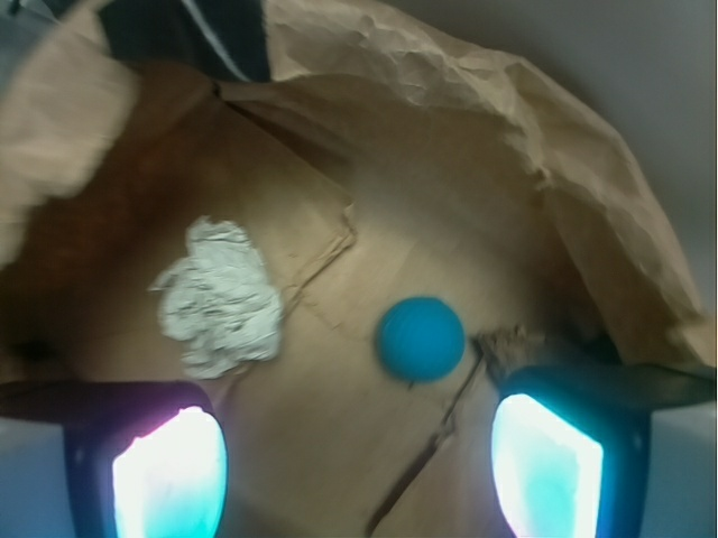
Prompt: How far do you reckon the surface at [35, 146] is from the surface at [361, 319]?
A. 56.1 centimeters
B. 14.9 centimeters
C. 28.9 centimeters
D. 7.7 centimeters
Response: B

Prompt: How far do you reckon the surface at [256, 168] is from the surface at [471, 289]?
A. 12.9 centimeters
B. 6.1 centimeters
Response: A

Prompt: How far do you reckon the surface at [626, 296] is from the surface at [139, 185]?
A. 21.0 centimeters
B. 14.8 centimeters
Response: A

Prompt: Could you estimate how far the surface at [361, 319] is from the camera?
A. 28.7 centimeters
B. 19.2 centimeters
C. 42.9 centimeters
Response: B

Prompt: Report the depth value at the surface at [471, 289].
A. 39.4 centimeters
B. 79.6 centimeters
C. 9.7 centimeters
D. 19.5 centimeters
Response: D

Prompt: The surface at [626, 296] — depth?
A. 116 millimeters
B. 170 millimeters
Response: A

